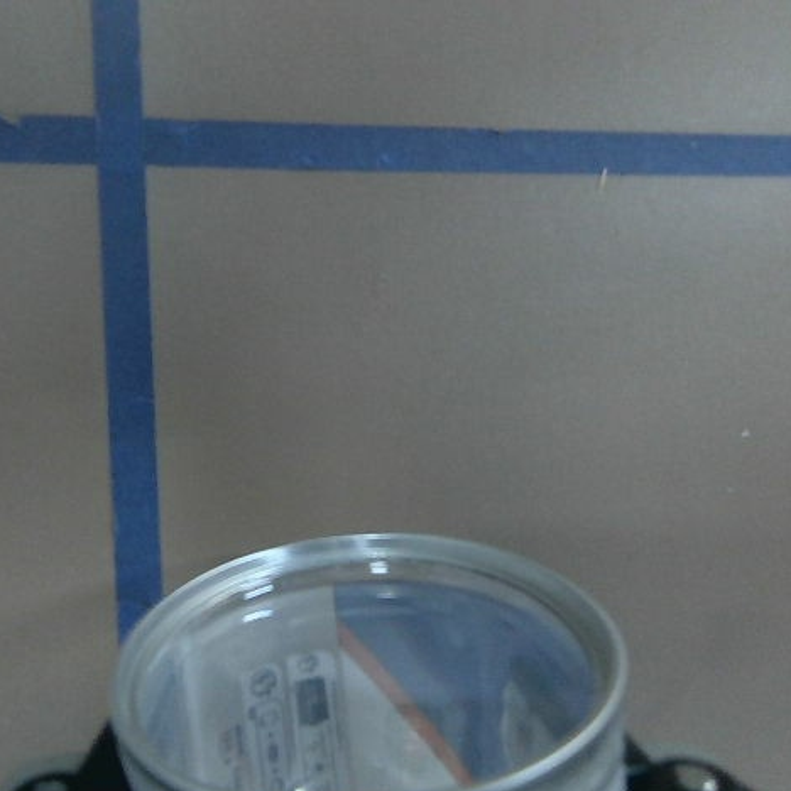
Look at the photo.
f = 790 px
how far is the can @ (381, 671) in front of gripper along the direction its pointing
0.6 inches.
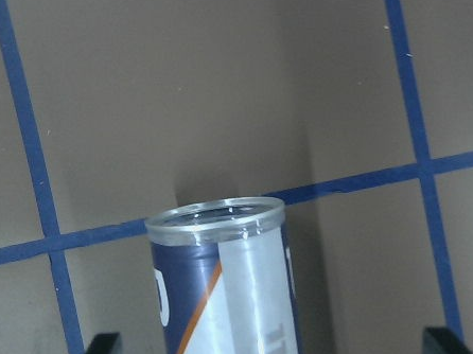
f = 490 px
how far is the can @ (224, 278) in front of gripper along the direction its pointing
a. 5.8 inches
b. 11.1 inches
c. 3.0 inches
c.
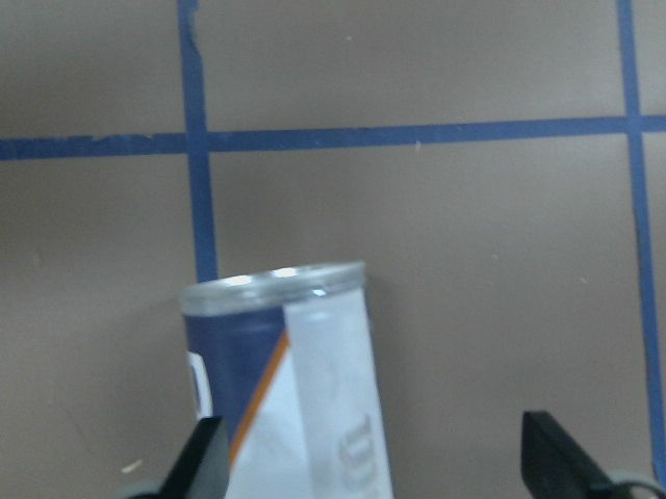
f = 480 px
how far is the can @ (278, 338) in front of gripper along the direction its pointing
0.4 inches.
